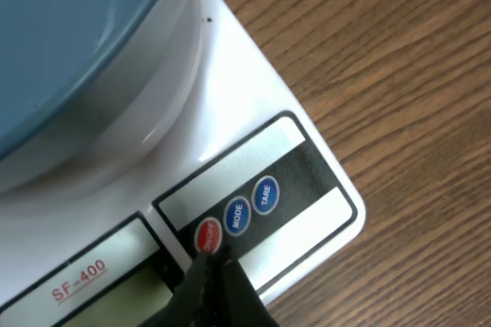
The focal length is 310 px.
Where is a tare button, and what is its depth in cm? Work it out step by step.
Pixel: (266, 190)
Edges: (265, 176), (265, 214)
Size in the image = 214 - 176 = 38 px
Real size: about 1.5 cm
Distance = focal length * real size / size in the image = 310 * 1.5 / 38 = 12.2 cm
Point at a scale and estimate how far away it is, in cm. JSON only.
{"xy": [66, 248], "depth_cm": 11.7}
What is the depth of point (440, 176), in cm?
14.8
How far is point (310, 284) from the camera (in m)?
0.14
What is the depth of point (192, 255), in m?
0.12
